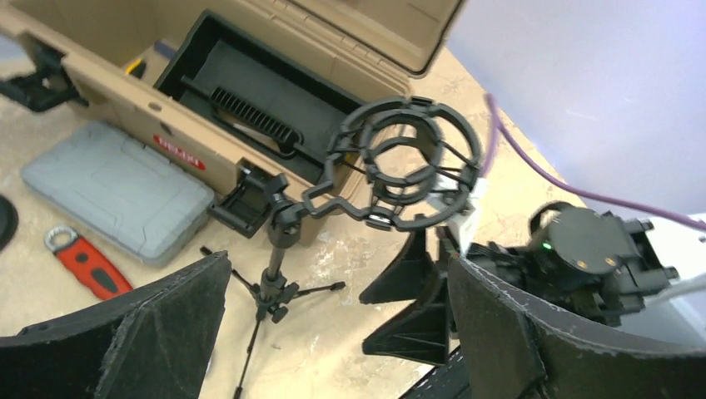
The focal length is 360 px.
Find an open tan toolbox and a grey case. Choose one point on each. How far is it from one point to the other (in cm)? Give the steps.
Open tan toolbox: pixel (250, 83), depth ≈ 54.8 cm
Grey case: pixel (116, 187), depth ≈ 43.7 cm
Gap in the image plane ≈ 21.1 cm
Depth gap = 54.8 − 43.7 = 11.1 cm
Straight-line distance = √(gap in the image plane² + depth gap²) = √(21.1² + 11.1²) = 23.8 cm
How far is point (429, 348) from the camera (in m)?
0.33
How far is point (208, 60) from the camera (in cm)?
54.3
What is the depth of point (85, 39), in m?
0.47
